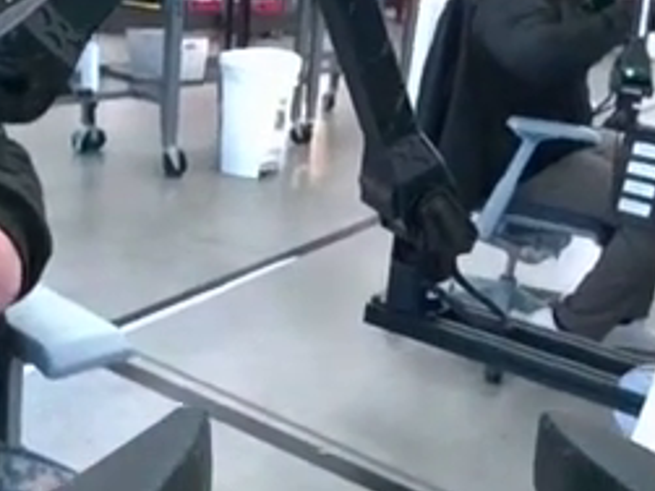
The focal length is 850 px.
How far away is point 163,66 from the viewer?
173.92 inches

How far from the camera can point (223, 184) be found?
4.364 meters

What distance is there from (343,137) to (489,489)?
3518 millimetres

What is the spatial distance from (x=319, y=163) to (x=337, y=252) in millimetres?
1447

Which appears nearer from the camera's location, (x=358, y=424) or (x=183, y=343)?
(x=358, y=424)

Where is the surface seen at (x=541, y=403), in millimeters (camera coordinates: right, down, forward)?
(621, 461, 2459)

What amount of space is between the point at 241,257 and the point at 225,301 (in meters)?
0.431

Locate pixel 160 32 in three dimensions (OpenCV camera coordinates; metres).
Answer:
(-0.892, -1.127, 4.577)

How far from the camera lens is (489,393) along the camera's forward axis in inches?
98.46

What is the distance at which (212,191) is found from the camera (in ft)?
13.748

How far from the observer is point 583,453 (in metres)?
0.091

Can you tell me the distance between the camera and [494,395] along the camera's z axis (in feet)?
8.151

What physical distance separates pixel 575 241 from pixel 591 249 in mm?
80

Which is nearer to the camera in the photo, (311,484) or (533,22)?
(311,484)

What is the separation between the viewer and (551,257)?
8.408 ft

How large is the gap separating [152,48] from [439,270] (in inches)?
165.09

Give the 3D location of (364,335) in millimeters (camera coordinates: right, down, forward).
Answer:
(120, 301, 2810)

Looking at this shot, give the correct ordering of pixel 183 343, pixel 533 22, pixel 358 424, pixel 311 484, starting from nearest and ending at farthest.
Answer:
1. pixel 311 484
2. pixel 533 22
3. pixel 358 424
4. pixel 183 343

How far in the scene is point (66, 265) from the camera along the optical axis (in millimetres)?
3121

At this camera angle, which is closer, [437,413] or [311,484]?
[311,484]

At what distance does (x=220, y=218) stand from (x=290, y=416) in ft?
5.559

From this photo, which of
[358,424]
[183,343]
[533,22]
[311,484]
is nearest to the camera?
[311,484]

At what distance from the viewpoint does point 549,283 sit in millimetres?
2621
